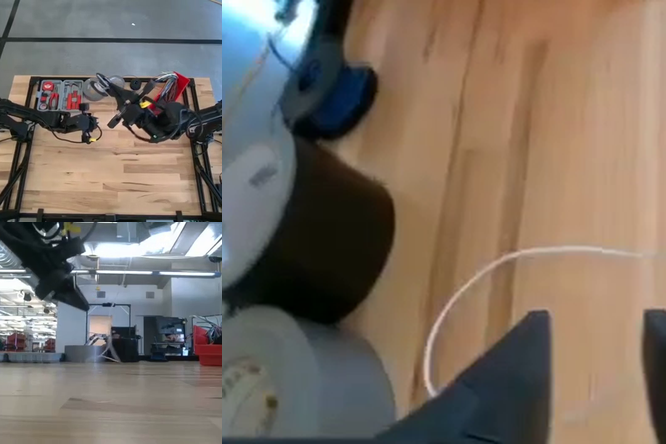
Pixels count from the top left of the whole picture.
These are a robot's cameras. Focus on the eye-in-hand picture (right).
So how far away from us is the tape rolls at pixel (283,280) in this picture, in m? Close to 0.313 metres.
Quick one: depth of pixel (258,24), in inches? Maybe 126.3 inches.
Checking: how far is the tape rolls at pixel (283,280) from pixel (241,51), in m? Somewhere around 3.182 metres.
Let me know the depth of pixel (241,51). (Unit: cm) Somewhere near 319.1 centimetres.
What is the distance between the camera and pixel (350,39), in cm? It's roughly 48.8 centimetres from the lens.
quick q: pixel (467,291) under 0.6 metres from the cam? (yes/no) yes
